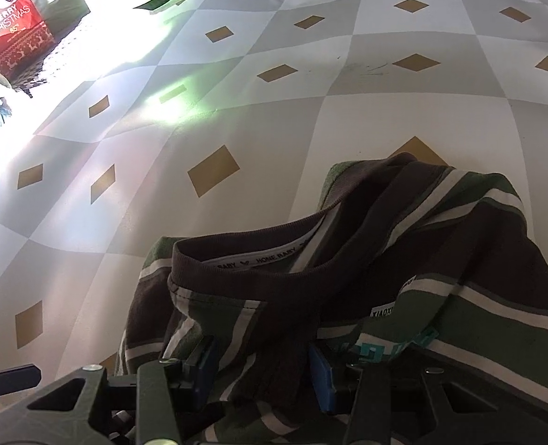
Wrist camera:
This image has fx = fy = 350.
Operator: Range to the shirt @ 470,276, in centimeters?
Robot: 15.0 cm
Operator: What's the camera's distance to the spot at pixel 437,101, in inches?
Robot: 10.3 in
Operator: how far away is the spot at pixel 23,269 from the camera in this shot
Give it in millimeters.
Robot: 333 mm
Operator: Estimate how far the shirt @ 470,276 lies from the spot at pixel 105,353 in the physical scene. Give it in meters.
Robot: 0.251 m
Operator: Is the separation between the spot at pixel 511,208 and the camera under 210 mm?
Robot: yes
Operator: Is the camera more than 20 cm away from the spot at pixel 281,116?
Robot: yes
